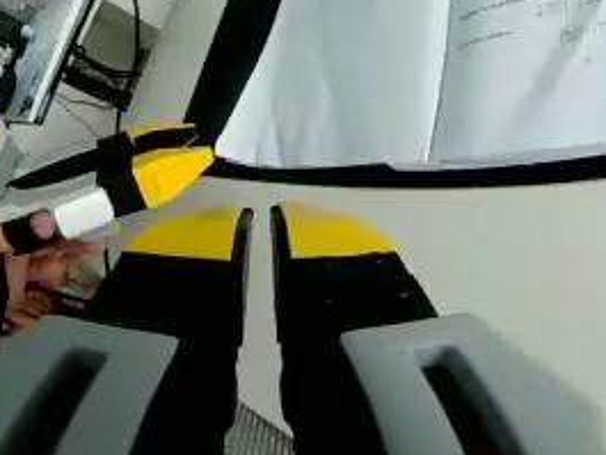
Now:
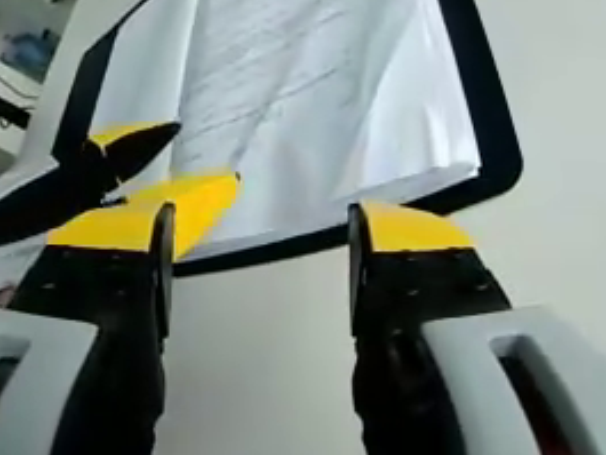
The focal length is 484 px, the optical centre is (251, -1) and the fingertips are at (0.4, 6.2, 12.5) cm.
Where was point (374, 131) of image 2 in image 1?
out of view
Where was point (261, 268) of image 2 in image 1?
[605, 186]
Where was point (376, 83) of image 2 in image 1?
out of view
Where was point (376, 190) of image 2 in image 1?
out of view
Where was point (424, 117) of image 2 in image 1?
out of view
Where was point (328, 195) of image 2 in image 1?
out of view
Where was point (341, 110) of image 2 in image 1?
out of view
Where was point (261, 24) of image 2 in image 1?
out of view
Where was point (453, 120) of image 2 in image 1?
out of view
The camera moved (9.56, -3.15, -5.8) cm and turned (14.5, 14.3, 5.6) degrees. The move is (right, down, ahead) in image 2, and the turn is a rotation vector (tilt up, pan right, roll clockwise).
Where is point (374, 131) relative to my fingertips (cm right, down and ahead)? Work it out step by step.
Same point in image 1: out of view, so can't triangulate
Depth ~ 17.6 cm
Right of the camera ~ 4.7 cm
Down from the camera ~ 5.0 cm
From the fingertips = (right, down, depth) - fingertips = (4.7, 5.0, 17.6) - (0.4, 6.2, 12.5) = (4.3, -1.2, 5.1) cm
Between the fingers? no
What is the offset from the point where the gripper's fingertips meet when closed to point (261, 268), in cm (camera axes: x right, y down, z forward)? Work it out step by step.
Same point in image 1: (605, 186)
Lens distortion: too large to triangulate
Depth ~ 19.7 cm
Right of the camera ~ 0.5 cm
Down from the camera ~ 12.3 cm
From the fingertips = (right, down, depth) - fingertips = (0.5, 12.3, 19.7) - (0.4, 6.2, 12.5) = (0.1, 6.1, 7.2) cm
Between the fingers? no
